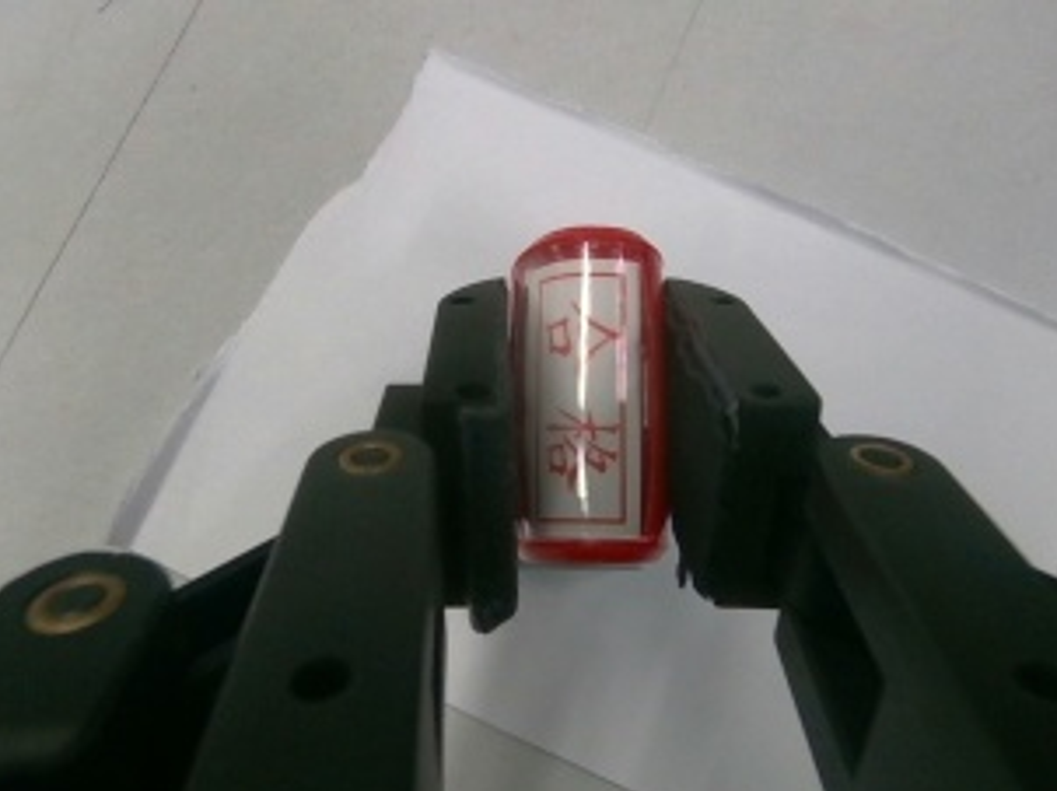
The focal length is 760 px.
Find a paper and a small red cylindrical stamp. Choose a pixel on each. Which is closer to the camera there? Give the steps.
Paper: at (631, 677), depth ≈ 13.1 cm
Small red cylindrical stamp: at (586, 274), depth ≈ 10.7 cm
Comparison: 10.7 < 13.1
Closer: small red cylindrical stamp
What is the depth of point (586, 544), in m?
0.103
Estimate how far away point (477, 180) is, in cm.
14.4
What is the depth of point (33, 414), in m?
0.137
